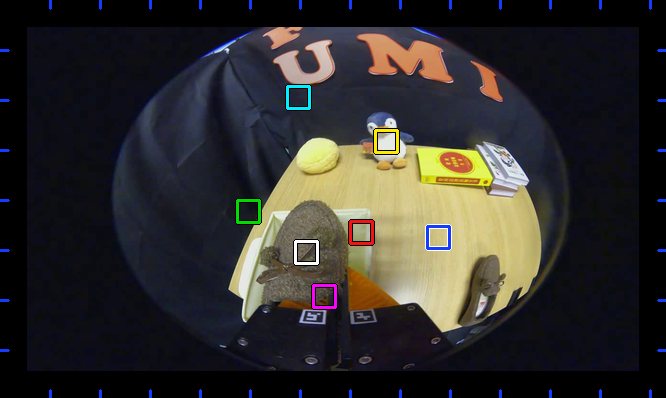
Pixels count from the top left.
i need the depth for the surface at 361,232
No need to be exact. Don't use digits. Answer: Twenty-nine centimetres
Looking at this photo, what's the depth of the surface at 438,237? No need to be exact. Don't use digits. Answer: Thirty-five centimetres
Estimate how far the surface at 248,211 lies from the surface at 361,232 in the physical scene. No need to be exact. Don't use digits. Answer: Eighty-nine centimetres
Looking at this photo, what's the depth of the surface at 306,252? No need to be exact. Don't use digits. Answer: Eleven centimetres
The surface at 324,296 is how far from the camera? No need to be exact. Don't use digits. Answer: Nine centimetres
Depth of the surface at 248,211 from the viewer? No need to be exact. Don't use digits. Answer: Ninety-one centimetres
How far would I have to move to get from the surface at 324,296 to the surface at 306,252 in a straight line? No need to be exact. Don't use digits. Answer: Four centimetres
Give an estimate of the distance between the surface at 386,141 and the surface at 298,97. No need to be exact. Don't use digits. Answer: Fifty-six centimetres
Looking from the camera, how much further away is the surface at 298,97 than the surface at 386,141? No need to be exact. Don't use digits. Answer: Thirteen centimetres
